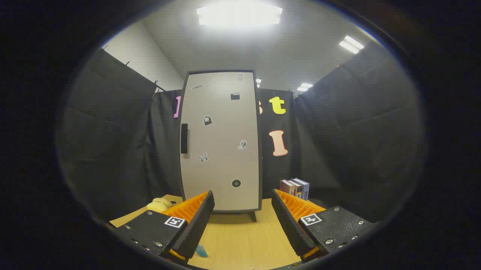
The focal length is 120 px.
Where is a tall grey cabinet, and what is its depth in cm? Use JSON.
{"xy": [222, 140], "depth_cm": 52.0}
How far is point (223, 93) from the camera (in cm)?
54.1
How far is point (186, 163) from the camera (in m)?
0.495
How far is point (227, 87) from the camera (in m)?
0.546
